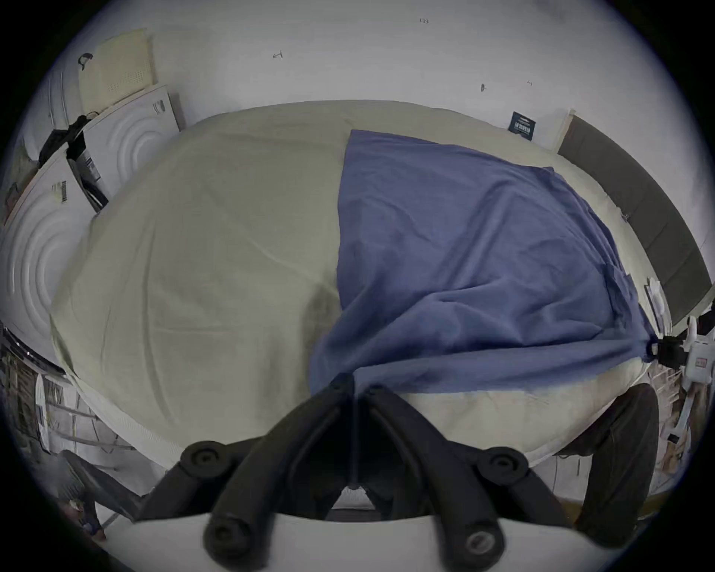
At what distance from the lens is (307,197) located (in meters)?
0.23

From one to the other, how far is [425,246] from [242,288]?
17.5 centimetres

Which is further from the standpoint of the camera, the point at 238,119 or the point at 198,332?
the point at 238,119

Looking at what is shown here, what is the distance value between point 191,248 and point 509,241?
378 millimetres

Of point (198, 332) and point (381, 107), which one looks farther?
point (381, 107)

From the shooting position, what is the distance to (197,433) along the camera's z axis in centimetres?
10.3

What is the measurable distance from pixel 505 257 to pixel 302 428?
247 millimetres

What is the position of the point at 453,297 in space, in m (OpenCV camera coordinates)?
(0.082, 0.009, 0.169)

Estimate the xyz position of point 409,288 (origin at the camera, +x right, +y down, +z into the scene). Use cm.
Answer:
(4.3, 0.1, 17.6)

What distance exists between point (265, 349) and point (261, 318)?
25 millimetres

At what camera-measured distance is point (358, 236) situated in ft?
0.64

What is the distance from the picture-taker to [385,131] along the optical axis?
0.36 metres

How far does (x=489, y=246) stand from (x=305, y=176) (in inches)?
9.72

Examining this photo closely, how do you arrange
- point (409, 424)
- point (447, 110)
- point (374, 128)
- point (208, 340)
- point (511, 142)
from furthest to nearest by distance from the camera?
point (447, 110) → point (511, 142) → point (374, 128) → point (208, 340) → point (409, 424)

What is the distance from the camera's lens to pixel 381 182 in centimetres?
24.7

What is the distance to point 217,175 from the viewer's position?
0.27 m

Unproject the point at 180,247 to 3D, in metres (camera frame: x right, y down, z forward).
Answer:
(-0.211, -0.047, 0.191)

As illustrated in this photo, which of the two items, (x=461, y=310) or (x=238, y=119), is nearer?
(x=461, y=310)

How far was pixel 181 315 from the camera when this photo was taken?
150mm

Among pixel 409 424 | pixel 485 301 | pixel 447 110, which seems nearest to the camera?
pixel 409 424

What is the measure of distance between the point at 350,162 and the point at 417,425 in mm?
316

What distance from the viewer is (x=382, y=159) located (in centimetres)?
28.0

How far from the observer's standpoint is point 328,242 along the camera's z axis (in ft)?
0.64
